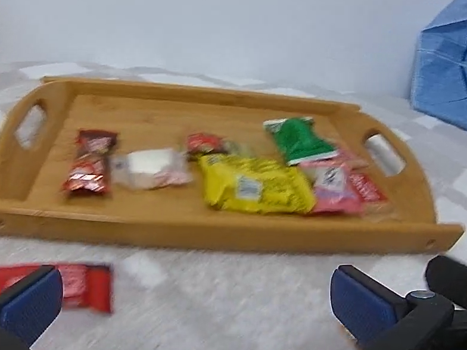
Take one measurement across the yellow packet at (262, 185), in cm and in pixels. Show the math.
Actual size: about 8.6 cm
Endpoints: (204, 180), (312, 190)
Size in pixels = sqrt((312 - 204)^2 + (190 - 180)^2) = 108 px
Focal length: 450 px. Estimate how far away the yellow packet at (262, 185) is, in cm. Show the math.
Depth = focal length * actual size / size in pixels = 450 * 8.6 / 108 = 35.8 cm
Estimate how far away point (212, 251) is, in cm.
30.7
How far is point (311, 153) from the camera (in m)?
0.401
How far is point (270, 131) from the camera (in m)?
0.440
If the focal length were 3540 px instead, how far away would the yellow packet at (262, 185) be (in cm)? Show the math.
Depth = focal length * actual size / size in pixels = 3540 * 8.6 / 108 = 281.9 cm
